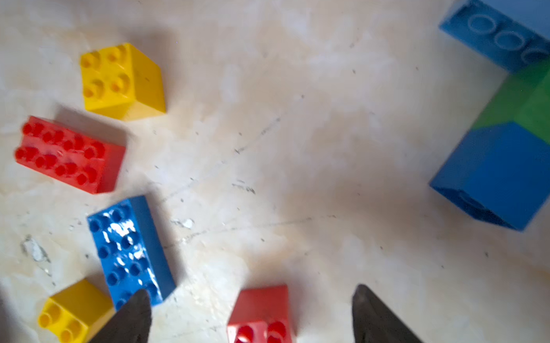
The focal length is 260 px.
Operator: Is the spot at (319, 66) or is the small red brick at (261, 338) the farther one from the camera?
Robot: The spot at (319, 66).
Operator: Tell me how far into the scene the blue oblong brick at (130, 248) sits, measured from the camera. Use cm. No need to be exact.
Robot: Approximately 15 cm.
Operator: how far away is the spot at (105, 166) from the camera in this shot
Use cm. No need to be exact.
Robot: Approximately 16 cm.
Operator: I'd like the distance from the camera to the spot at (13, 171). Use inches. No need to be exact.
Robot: Approximately 7 in.
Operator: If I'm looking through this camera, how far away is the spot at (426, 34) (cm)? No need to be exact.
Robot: Approximately 17 cm.
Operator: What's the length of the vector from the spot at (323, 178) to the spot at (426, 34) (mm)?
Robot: Approximately 104 mm.
